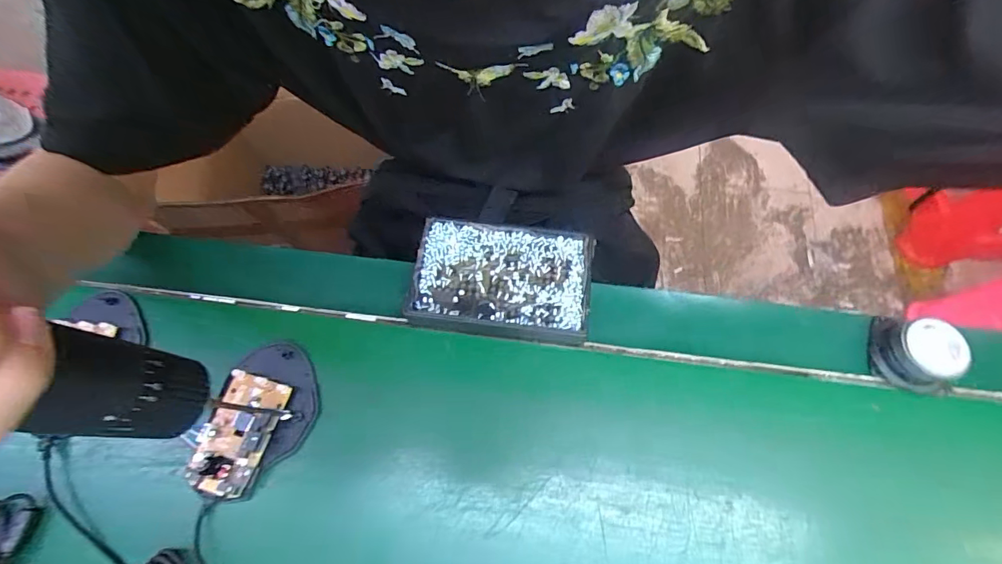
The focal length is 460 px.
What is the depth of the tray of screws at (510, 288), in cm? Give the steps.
Edge pixels: (413, 269), (589, 291)
Actual size ≈ 14.3 cm
Apparent size = √((589 − 413)² + (291 − 269)²) = 177 px
Distance = focal length × actual size / apparent size = 460 × 14.3 / 177 = 37.2 cm
